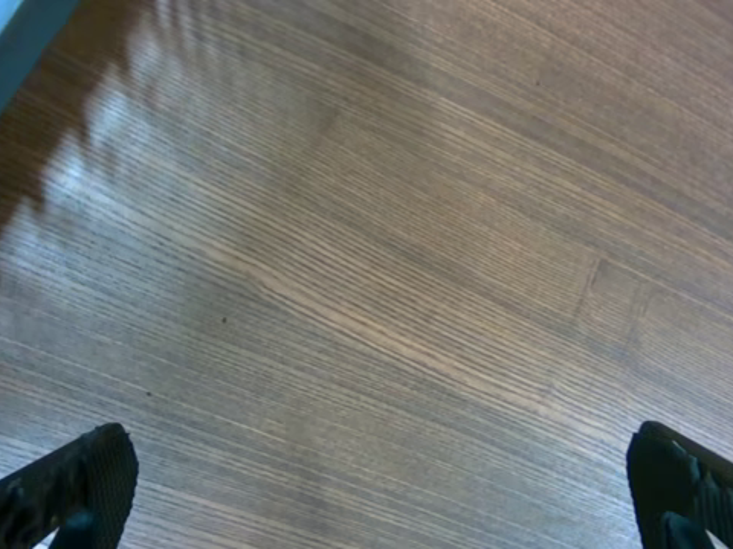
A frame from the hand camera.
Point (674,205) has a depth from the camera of twenty-eight centimetres.
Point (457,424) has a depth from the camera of twenty-four centimetres.
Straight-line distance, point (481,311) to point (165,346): fifteen centimetres.
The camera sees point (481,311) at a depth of twenty-five centimetres.
